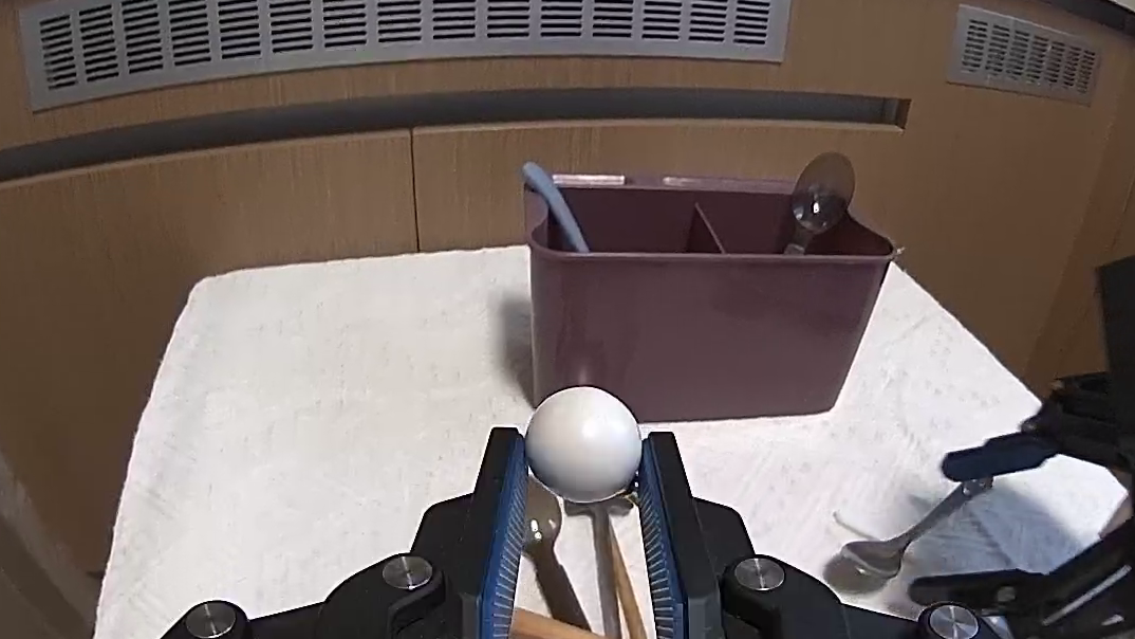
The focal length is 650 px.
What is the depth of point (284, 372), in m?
0.35
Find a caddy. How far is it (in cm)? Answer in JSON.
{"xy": [704, 323], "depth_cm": 30.7}
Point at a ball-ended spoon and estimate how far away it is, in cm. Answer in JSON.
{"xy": [581, 443], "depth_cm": 11.1}
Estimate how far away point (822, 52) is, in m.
0.49
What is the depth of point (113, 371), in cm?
46.8
